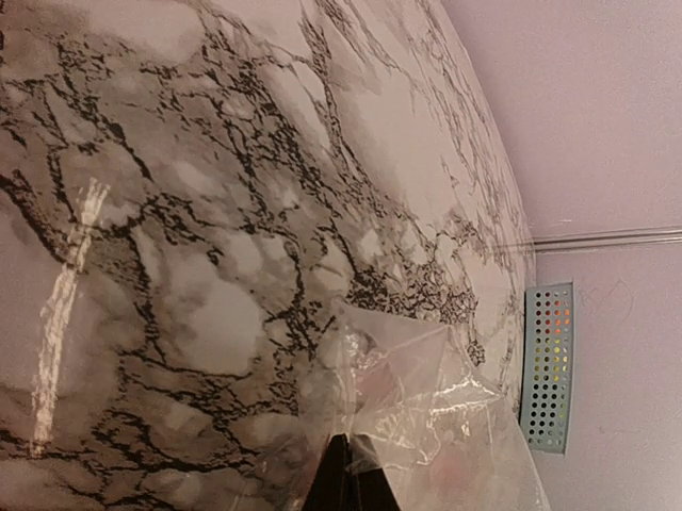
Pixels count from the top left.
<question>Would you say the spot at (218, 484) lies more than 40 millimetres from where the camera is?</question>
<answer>Yes</answer>
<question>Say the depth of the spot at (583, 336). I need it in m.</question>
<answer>0.708 metres</answer>
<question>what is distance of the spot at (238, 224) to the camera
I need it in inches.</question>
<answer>3.2 inches</answer>
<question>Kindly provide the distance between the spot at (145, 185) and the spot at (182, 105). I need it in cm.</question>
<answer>2.1 centimetres</answer>
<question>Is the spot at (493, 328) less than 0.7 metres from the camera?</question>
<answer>Yes</answer>
